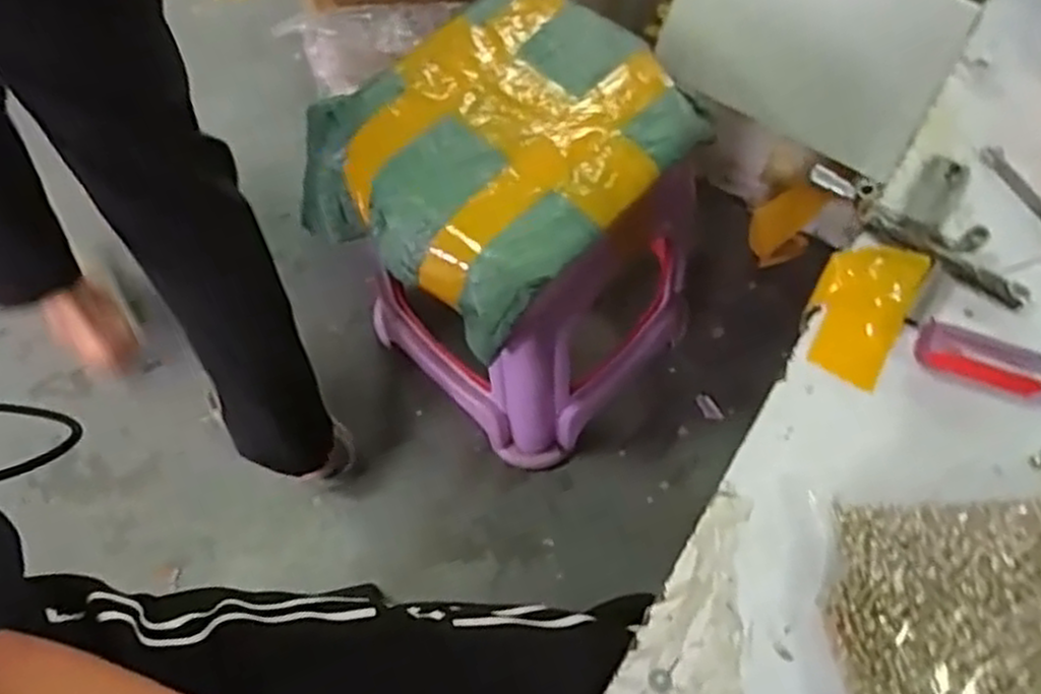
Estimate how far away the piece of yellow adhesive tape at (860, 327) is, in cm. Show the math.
Endpoints: (899, 248), (833, 376)
Physical size ≈ 8.6 cm
Size in the image = √((899 − 833)² + (376 − 248)²) = 144 px
Focal length ≈ 780 px
Distance = focal length × physical size ÷ size in the image = 780 × 8.6 ÷ 144 = 46.6 cm
